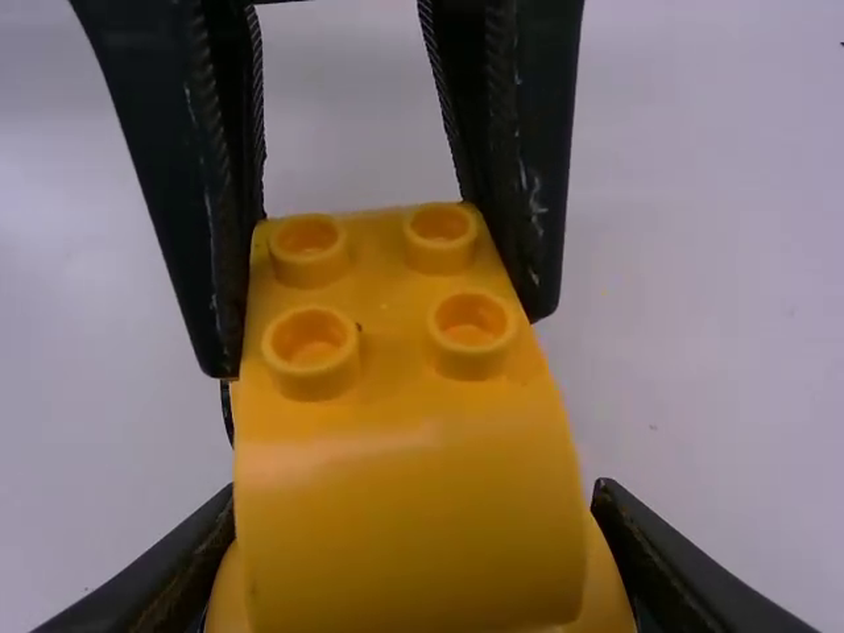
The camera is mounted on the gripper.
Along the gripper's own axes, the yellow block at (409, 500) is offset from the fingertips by 0.002 m left, 0.036 m up and 0.033 m back.
